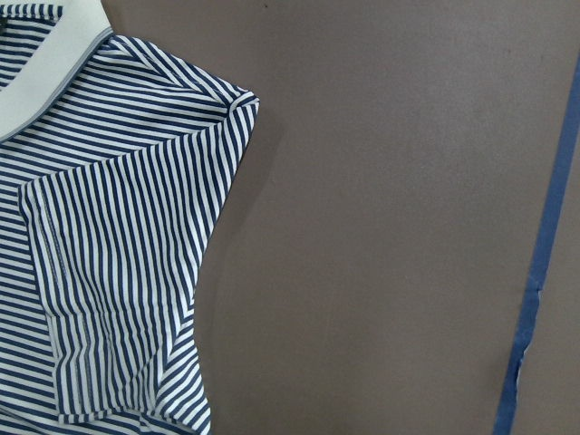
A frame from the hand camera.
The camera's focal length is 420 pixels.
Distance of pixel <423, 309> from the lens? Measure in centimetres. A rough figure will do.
26

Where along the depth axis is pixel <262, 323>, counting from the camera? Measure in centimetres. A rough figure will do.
27

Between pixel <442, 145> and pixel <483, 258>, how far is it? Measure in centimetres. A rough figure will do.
8

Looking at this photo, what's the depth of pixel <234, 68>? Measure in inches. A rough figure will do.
12

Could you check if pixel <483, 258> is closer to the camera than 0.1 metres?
no

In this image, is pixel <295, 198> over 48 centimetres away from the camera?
no

